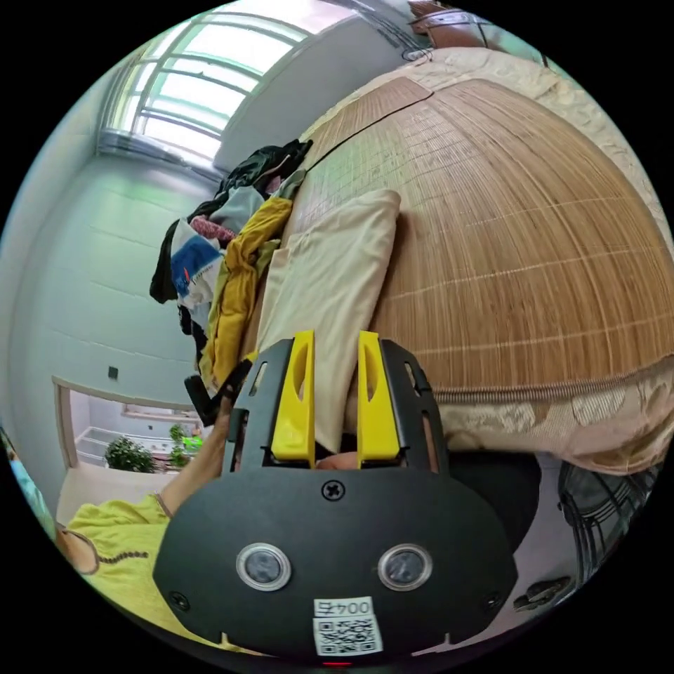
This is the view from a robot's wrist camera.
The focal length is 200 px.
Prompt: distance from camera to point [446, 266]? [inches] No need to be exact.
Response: 8 in.

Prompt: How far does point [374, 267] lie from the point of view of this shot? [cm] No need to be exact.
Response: 27 cm.

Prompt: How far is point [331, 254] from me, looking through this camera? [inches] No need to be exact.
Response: 14 in.

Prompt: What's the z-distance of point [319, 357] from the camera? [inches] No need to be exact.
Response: 12 in.

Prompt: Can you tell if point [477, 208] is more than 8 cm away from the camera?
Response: Yep.

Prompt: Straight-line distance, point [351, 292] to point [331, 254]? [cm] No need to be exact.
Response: 12 cm.

